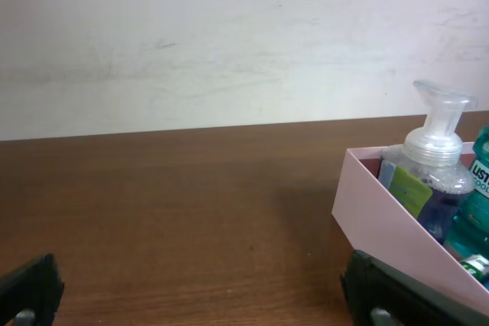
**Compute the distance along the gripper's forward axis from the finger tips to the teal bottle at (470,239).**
Approximately 15.8 cm.

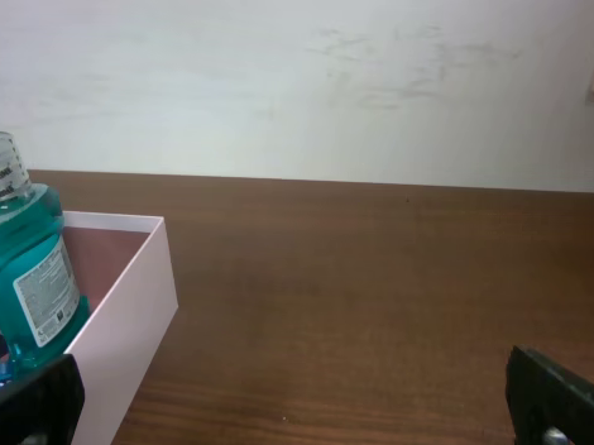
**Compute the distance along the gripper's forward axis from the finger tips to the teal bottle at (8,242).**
Approximately 14.1 cm.

